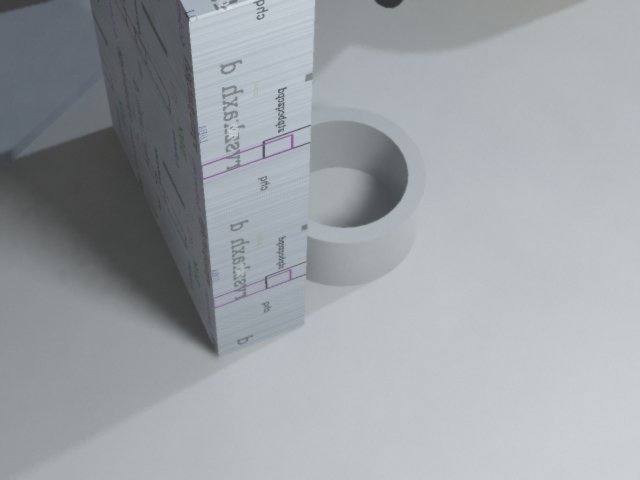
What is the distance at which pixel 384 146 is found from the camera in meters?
0.760

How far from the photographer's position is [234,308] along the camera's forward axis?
26.88 inches

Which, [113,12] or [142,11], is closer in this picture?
[142,11]

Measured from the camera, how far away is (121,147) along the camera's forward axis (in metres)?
0.800

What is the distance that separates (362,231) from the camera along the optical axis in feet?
2.342

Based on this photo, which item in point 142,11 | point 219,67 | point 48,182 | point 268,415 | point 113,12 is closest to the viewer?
point 219,67

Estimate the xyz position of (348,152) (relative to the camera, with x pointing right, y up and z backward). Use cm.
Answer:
(1.8, 5.4, -78.2)

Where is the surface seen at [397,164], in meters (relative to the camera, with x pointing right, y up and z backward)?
(0.046, 0.045, -0.759)

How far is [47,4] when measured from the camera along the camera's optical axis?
84.9 centimetres

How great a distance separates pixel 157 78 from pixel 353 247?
0.173 meters

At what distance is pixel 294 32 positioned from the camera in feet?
1.696

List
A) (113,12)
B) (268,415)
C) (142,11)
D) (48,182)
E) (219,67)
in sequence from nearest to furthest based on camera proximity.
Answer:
(219,67), (142,11), (113,12), (268,415), (48,182)

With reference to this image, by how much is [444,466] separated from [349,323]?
0.331 feet

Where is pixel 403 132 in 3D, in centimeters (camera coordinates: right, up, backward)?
(4.9, 6.3, -75.2)

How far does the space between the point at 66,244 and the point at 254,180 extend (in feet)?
0.689

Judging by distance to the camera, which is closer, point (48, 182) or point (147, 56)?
point (147, 56)

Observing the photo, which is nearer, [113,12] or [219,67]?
[219,67]

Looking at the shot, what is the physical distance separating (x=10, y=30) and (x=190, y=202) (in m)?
0.278

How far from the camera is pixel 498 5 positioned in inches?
34.34

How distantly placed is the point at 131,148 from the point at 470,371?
0.240 meters

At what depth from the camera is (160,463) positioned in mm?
688

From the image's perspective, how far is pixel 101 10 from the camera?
0.684 m

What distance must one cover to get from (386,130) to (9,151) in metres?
0.233
